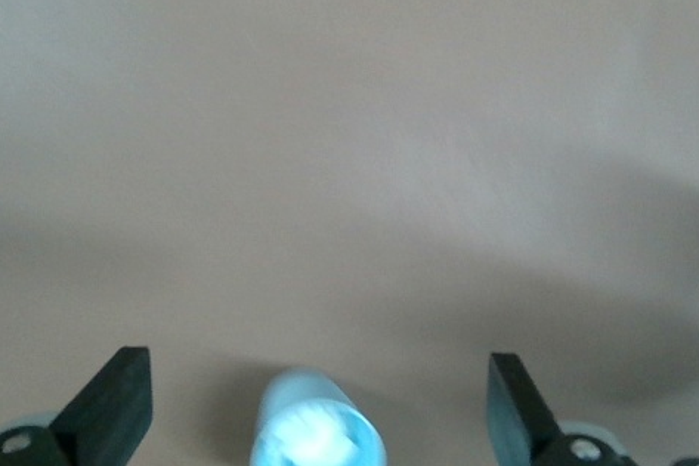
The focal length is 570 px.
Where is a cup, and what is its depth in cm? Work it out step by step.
Position in the image: (303, 422)
Edge pixels: (254, 442), (382, 442)
Apparent size = 382 − 254 = 128 px
Real size ≈ 7.2 cm
Distance = focal length × real size / apparent size = 570 × 7.2 / 128 = 32.1 cm
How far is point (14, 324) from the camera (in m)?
0.379
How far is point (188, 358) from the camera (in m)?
0.402
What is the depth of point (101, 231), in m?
0.389
